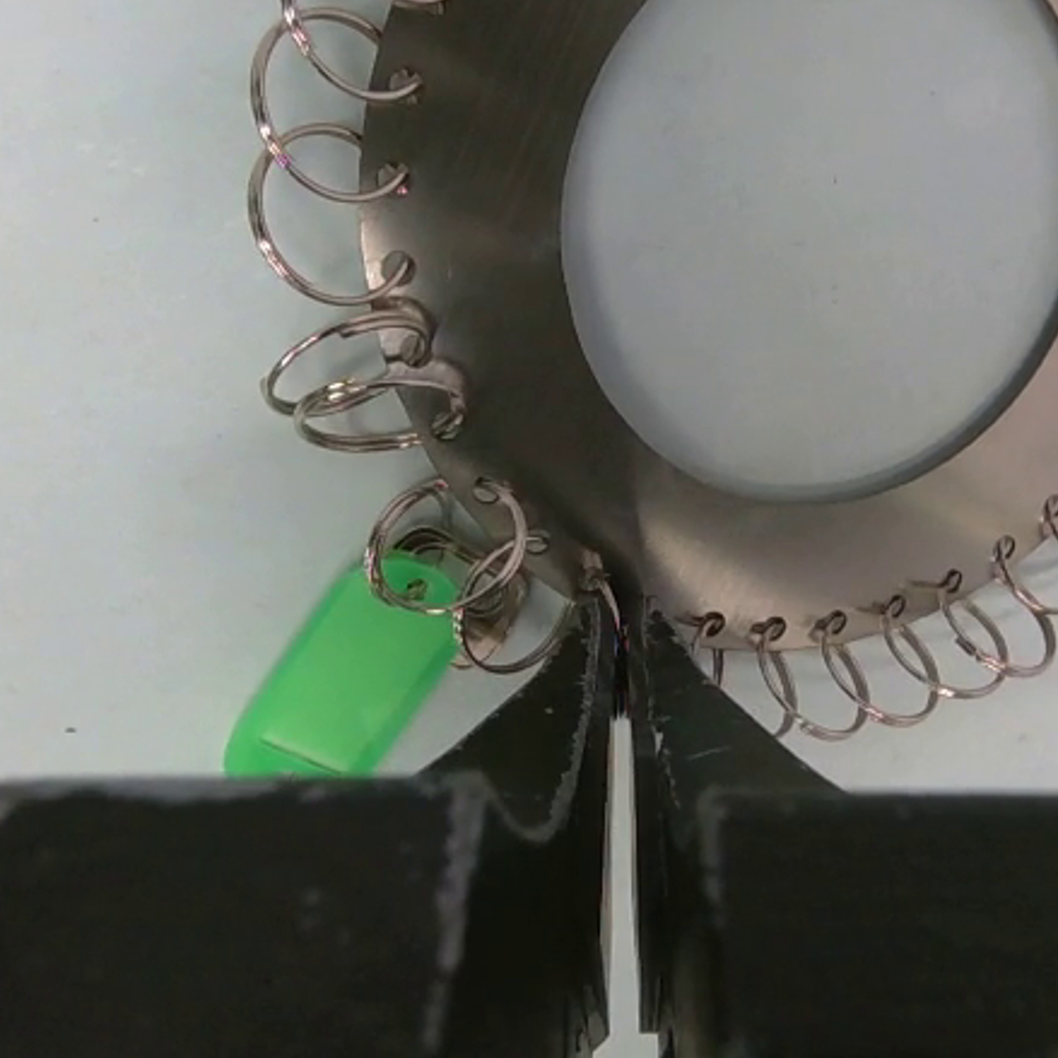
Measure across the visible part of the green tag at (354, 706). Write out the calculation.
Real span ≈ 2.1 cm
Edge pixels: (282, 655), (396, 736)
Apparent span = √((396 − 282)² + (736 − 655)²) = 140 px
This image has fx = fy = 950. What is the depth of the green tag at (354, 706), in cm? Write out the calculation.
Depth = focal length × real span ÷ apparent span = 950 × 2.1 ÷ 140 = 14.2 cm
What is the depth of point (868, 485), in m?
0.163
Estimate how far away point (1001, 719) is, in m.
0.193
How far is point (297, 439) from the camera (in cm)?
13.7
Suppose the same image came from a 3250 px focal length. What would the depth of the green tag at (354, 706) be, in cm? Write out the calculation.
Depth = focal length × real span ÷ apparent span = 3250 × 2.1 ÷ 140 = 48.8 cm
